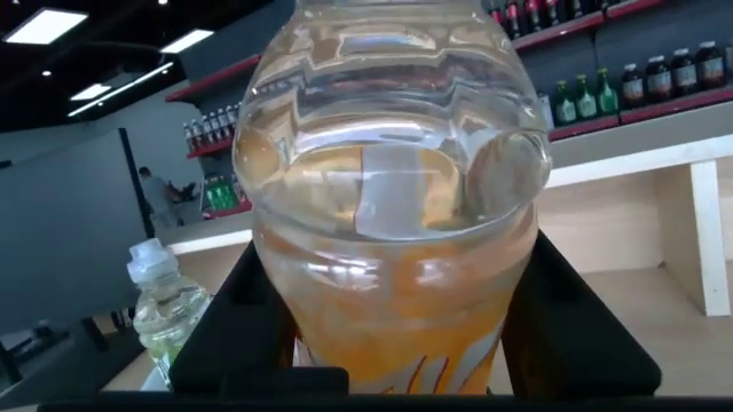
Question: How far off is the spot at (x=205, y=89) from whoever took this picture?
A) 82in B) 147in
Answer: A

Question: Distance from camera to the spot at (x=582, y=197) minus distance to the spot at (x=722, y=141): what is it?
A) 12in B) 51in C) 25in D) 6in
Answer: D

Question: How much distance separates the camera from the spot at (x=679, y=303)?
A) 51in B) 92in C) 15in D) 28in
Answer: C

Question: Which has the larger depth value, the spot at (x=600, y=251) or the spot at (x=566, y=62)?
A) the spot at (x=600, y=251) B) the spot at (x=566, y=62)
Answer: B

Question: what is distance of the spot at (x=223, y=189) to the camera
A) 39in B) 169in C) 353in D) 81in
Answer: D

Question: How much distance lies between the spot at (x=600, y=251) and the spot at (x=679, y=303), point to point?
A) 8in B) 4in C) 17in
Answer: B

